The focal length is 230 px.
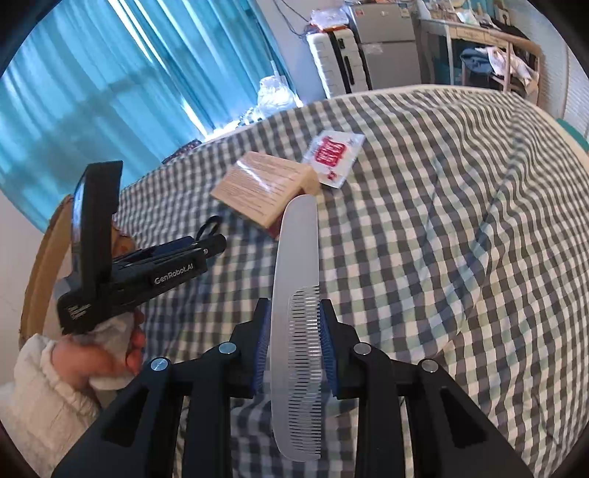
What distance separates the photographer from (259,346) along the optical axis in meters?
0.081

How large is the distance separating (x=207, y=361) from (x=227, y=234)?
7.22 inches

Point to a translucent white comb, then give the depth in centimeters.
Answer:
[297, 291], 11.8 centimeters

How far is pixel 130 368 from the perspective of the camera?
0.402 feet

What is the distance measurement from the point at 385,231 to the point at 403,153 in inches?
3.53

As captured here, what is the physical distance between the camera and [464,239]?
0.146m

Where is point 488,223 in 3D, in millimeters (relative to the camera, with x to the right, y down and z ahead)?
(161, -19, 136)

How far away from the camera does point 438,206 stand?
16.6 cm

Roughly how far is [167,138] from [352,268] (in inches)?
70.65

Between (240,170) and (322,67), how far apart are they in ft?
4.325

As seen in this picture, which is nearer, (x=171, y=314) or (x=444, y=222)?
(x=444, y=222)

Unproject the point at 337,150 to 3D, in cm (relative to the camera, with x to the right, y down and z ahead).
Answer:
(4.4, -9.7, 21.3)

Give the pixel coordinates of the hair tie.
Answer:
[210,223]

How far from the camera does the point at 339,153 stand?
0.690 feet

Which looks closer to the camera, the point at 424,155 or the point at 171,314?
the point at 424,155

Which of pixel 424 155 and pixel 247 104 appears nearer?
pixel 424 155

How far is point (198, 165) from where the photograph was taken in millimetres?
312

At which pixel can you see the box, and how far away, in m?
(265, 186), 0.209 m

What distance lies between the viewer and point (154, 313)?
0.225m

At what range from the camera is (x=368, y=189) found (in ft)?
0.655
